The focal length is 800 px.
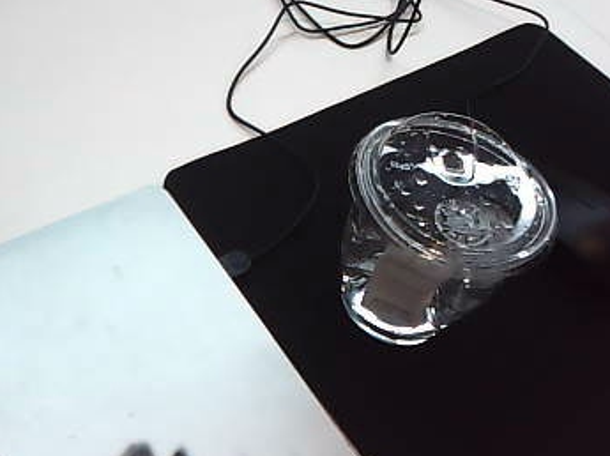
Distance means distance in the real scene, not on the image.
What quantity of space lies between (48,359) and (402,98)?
0.313 metres

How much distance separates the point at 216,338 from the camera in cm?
41.7

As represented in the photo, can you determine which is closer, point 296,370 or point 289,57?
point 296,370

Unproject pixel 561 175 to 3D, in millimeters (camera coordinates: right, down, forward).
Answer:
(164, -34, 533)

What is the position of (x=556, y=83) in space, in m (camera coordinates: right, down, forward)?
(0.190, -0.110, 0.623)

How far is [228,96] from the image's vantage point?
1.799 ft

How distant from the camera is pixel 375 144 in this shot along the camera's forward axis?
0.392 meters

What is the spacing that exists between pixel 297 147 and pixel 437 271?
17.9cm

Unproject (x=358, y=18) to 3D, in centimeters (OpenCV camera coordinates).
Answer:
(4.2, -16.7, 63.2)

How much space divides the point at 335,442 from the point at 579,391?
0.150 metres

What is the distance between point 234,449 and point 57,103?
260 millimetres

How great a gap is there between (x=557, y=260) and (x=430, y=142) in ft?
0.502

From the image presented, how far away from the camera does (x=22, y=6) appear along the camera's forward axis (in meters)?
0.562

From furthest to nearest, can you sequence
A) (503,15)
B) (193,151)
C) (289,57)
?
1. (503,15)
2. (289,57)
3. (193,151)

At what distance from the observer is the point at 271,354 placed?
41.8 cm

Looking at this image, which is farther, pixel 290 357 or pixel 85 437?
pixel 290 357

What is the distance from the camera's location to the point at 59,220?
437 millimetres

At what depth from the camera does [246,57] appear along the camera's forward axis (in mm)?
577

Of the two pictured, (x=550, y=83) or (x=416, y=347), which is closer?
(x=416, y=347)

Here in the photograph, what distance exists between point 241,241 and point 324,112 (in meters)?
0.131

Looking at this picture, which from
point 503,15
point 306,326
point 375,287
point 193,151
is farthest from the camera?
point 503,15

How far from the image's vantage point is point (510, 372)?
1.513ft

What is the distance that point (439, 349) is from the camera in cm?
46.0
